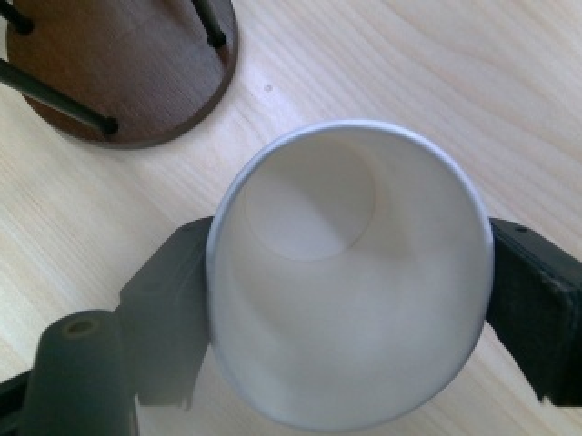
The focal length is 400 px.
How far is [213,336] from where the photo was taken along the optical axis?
0.271 ft

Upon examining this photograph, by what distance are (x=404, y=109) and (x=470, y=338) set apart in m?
0.131

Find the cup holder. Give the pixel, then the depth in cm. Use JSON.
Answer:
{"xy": [126, 62], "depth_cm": 18.7}

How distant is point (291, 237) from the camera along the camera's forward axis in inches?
6.49

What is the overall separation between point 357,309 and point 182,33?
0.489ft

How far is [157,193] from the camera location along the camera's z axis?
0.629ft

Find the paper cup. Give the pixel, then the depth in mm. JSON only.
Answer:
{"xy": [350, 273], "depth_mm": 151}

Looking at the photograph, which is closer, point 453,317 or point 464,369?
point 453,317

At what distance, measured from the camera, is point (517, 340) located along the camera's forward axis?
0.078 meters

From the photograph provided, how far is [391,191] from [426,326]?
5.0 cm

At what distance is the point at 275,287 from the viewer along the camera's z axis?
13.9 centimetres

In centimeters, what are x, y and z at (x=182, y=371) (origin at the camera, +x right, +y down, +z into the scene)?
(-1.9, 2.7, 7.0)

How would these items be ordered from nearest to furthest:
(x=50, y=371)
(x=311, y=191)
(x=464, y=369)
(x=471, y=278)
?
(x=50, y=371)
(x=471, y=278)
(x=311, y=191)
(x=464, y=369)

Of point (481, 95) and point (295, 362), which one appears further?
point (481, 95)

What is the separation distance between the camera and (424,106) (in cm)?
18.9

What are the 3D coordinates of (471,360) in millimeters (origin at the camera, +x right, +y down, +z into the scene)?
(84, 66, 178)

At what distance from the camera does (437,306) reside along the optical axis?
99 millimetres

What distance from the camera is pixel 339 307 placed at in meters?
0.131

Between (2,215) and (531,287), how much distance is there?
22.0 cm
